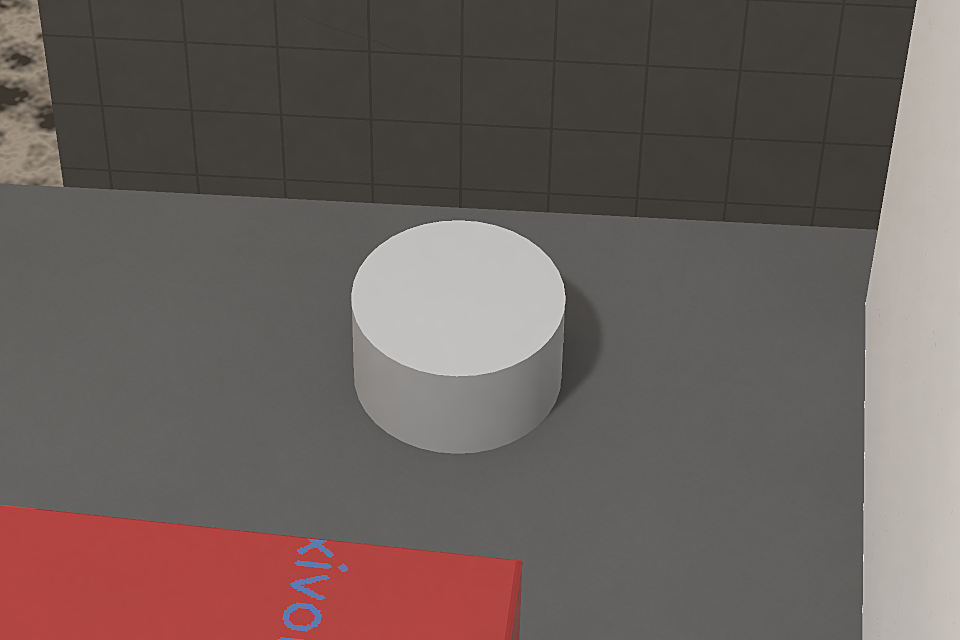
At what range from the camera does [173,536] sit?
1.214ft

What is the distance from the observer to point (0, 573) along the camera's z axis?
0.365 meters

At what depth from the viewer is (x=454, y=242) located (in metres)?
0.498

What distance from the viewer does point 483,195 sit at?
3.354 feet

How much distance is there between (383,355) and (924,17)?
111 mm

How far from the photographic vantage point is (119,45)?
978mm

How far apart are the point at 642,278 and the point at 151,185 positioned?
533 mm

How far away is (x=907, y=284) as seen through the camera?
17.21 inches

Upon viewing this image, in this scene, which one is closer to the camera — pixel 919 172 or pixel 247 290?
pixel 919 172

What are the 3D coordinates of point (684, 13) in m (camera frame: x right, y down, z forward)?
(0.071, -0.107, 0.951)

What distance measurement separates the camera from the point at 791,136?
0.990m

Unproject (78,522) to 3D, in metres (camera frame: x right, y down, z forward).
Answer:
(-0.055, 0.028, 0.371)

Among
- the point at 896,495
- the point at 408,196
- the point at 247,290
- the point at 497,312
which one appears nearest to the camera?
the point at 896,495

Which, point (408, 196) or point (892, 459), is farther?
point (408, 196)

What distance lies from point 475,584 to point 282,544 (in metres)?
0.027

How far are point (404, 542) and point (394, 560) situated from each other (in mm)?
110

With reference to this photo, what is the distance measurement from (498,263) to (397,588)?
0.455ft

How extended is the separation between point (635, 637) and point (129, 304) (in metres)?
0.120

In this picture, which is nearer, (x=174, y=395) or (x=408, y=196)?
(x=174, y=395)

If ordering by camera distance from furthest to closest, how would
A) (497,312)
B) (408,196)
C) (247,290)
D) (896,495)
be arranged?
(408,196)
(247,290)
(497,312)
(896,495)

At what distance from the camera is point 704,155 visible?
1000 millimetres

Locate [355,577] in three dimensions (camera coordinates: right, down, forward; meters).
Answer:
(-0.017, 0.035, 0.366)

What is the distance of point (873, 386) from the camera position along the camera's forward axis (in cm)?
48.5
